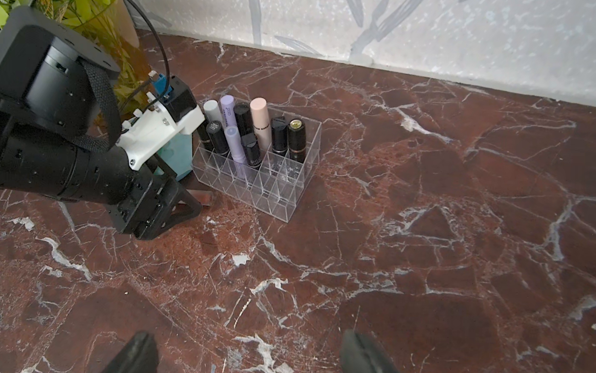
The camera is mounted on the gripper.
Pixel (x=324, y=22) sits 52.7 cm from the camera.
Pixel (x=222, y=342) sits 29.2 cm from the camera.
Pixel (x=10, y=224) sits 36.8 cm from the camera.
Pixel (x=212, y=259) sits 33.8 cm from the camera.
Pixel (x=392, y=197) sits 37.9 cm from the camera.
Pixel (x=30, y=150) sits 18.3 cm from the camera.
